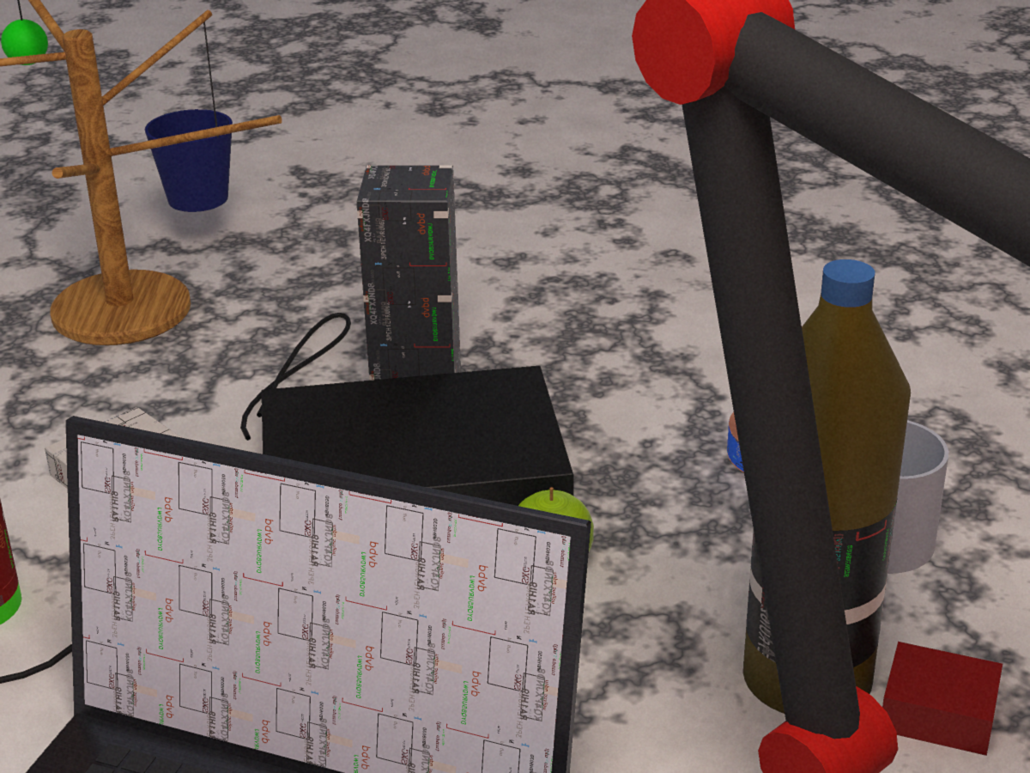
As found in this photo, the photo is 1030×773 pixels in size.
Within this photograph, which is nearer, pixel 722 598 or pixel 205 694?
pixel 205 694

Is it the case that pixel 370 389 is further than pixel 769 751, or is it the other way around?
pixel 370 389

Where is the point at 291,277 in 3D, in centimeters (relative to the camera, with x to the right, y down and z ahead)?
(-22.2, -10.8, 163.2)

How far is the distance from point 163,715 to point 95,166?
600 mm

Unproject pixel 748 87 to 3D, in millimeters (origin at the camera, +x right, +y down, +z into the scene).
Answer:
(110, -141, 772)

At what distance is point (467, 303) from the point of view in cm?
158.1

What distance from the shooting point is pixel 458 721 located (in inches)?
38.72

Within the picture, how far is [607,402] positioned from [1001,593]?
383 millimetres

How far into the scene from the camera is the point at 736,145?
794 millimetres

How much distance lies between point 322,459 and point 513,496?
153 mm

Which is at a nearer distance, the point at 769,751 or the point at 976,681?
the point at 769,751

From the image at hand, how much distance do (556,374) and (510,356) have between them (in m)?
0.053

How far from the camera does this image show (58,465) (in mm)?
1320

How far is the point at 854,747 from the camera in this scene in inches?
35.71

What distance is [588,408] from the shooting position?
1.418 meters

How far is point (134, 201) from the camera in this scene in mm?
1789

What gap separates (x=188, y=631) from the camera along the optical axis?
103.4cm
